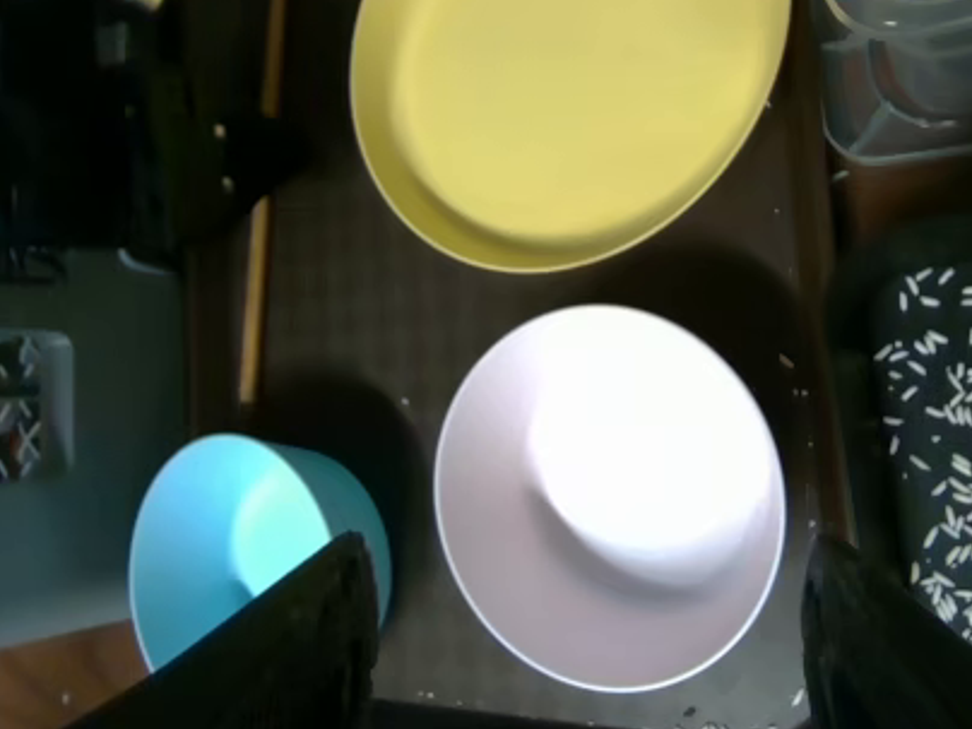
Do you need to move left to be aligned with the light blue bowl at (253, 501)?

Yes

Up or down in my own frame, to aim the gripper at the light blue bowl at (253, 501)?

down

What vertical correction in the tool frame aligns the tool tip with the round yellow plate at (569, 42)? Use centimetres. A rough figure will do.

up: 4

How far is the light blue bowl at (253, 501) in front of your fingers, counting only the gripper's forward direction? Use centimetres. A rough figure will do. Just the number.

22

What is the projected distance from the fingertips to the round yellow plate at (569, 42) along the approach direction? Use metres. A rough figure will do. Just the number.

0.26

